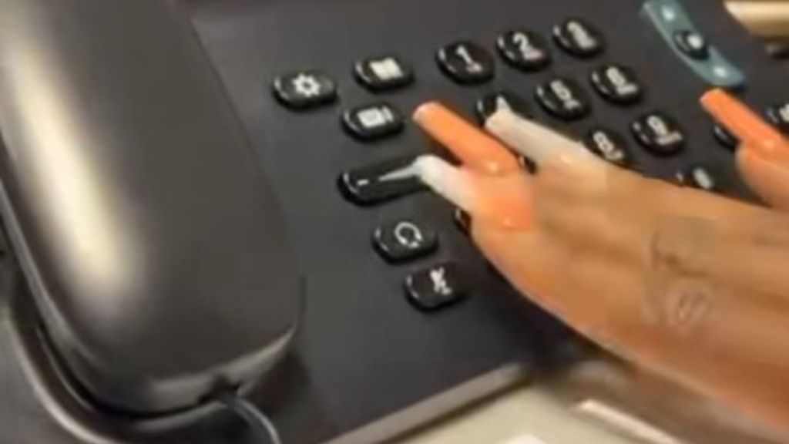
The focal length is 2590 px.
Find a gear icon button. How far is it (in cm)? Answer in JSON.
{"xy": [304, 89], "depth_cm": 55.5}
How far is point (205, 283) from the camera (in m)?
0.491
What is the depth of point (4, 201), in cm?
49.3
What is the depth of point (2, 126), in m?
0.499
